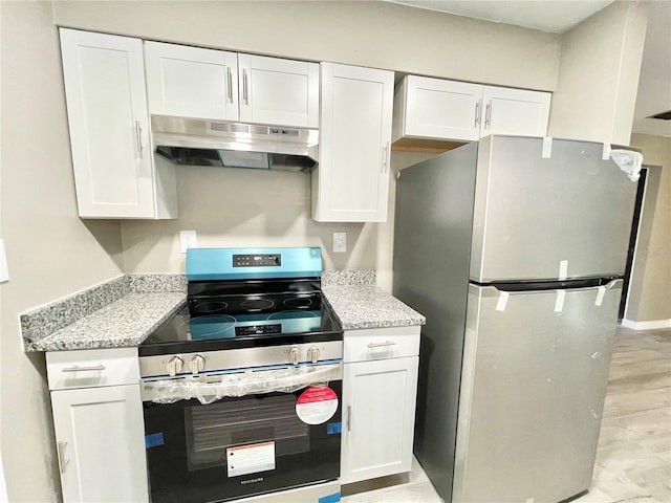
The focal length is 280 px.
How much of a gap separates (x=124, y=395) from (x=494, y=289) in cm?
149

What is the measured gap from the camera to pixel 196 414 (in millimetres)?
1119

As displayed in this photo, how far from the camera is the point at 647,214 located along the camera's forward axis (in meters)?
3.53

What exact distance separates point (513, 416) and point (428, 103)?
62.7 inches

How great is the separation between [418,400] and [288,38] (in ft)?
6.71

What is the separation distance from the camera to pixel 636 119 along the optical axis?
2.89 meters

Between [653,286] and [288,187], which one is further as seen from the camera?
[653,286]

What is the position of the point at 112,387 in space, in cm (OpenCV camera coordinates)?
(-83, 51, 105)

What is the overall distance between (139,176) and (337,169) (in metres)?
0.93

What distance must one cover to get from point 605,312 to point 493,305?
61cm

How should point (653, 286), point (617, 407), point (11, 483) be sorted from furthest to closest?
point (653, 286), point (617, 407), point (11, 483)

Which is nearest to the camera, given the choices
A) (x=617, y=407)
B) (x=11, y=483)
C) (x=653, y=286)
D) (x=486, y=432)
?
(x=11, y=483)

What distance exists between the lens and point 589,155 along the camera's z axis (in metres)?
1.14

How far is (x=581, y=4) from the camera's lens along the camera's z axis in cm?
139

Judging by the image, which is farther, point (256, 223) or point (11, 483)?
point (256, 223)

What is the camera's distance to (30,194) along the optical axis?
103 centimetres

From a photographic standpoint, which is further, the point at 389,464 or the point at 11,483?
the point at 389,464

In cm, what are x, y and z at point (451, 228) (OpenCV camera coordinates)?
(53, -10, 130)

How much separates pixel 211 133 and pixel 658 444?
3.21m

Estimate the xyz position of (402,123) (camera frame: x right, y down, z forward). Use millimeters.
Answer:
(366, -706, 1545)

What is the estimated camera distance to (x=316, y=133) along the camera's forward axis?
4.54 feet

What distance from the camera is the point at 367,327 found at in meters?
1.24

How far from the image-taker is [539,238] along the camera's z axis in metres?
1.14
